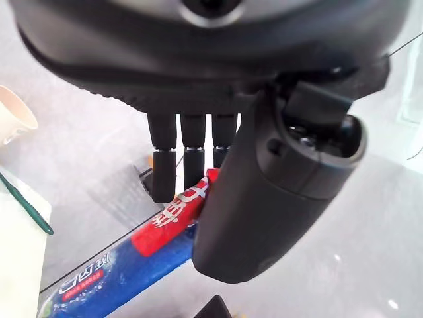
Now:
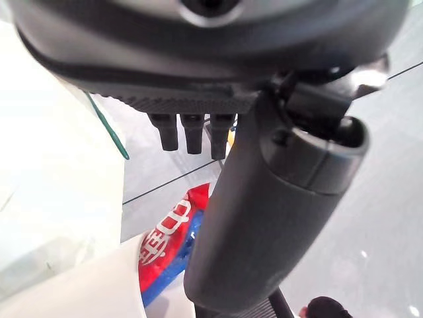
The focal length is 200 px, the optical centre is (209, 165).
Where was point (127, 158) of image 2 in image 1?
moved
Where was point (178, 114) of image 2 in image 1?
on the gripper
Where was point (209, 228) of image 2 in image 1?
moved
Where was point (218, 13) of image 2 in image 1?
on the gripper
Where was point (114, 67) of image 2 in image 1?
on the gripper
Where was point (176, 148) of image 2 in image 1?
moved
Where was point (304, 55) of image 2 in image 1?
on the gripper
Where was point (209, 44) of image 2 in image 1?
on the gripper
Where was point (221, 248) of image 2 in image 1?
on the gripper
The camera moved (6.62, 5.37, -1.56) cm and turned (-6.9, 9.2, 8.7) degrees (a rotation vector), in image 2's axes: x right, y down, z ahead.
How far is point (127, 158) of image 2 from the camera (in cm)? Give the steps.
Match in image 1: it moved, so can't triangulate
Depth by eye ~ 5.0 cm
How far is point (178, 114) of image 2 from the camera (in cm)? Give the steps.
Match in image 1: it moves with the camera, so can't triangulate
Depth by eye ~ 6.2 cm
